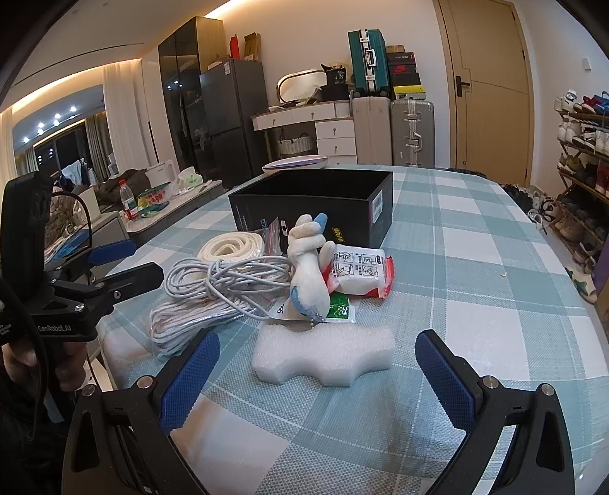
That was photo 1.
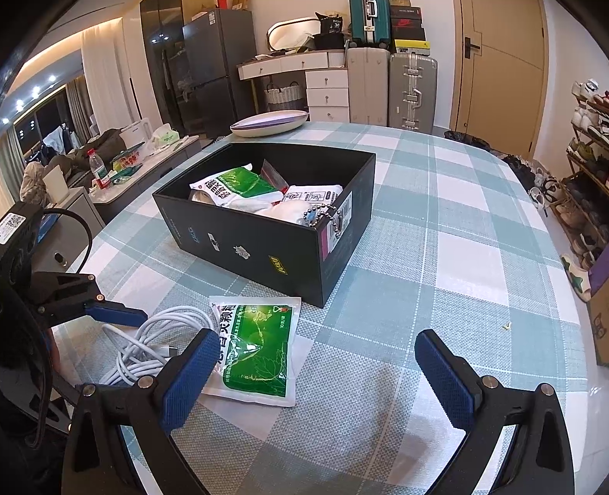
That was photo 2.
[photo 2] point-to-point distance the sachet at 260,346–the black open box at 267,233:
72mm
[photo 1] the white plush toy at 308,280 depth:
166mm
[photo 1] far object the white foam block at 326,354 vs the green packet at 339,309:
the green packet
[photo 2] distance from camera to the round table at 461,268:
181mm
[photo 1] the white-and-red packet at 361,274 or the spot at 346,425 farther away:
the white-and-red packet at 361,274
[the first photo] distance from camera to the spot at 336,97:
1734mm
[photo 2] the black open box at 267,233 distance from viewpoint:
142mm
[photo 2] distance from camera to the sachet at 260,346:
142mm
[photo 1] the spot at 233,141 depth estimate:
2253mm
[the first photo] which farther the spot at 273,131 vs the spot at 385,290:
the spot at 273,131
